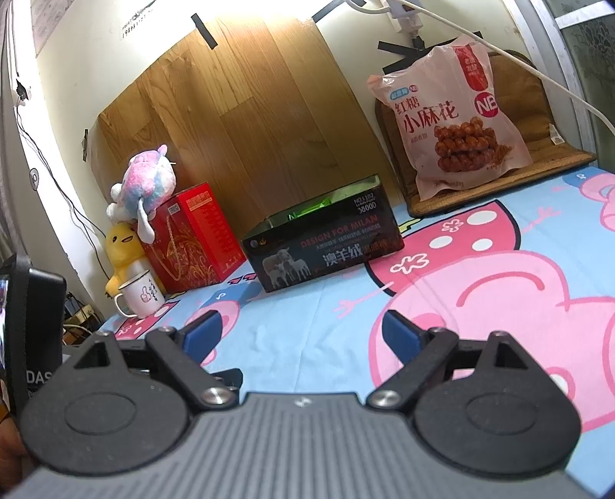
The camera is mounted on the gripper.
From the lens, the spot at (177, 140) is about 60.9 cm away.
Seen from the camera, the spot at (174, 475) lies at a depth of 3.2 cm.
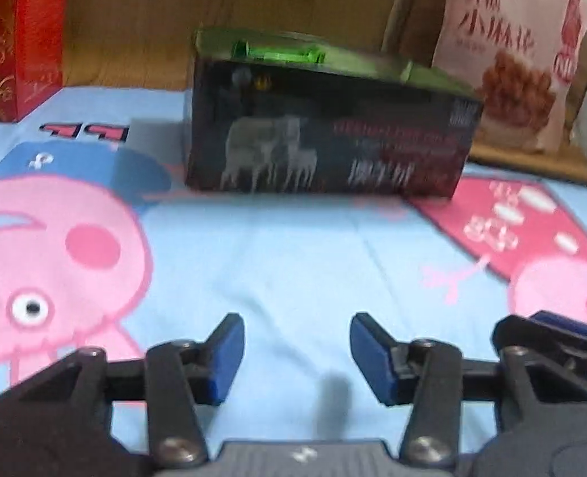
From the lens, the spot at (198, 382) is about 9.7 cm away.
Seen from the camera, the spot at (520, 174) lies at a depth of 39.8 cm.
